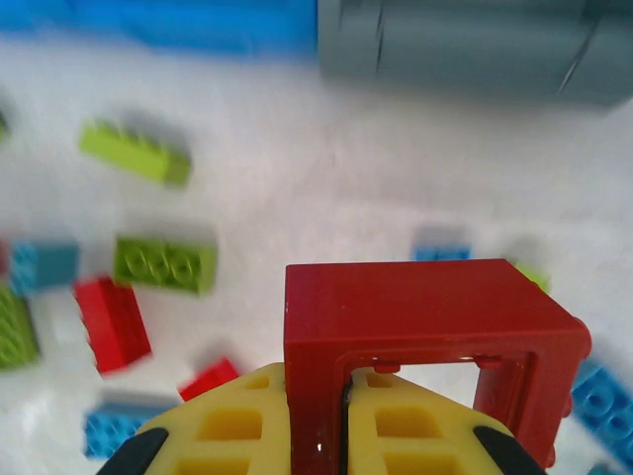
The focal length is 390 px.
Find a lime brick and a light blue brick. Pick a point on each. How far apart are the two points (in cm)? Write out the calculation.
Lime brick: at (156, 262), depth ≈ 25.3 cm
Light blue brick: at (41, 266), depth ≈ 25.1 cm
Difference across the image ≈ 7.5 cm
Depth difference = 25.3 - 25.1 = 0.2 cm
Distance = √(difference across the image² + depth difference²) = √(7.5² + 0.2²) = 7.5 cm
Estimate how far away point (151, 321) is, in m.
0.275
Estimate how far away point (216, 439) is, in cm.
6.9
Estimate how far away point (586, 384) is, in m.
0.212
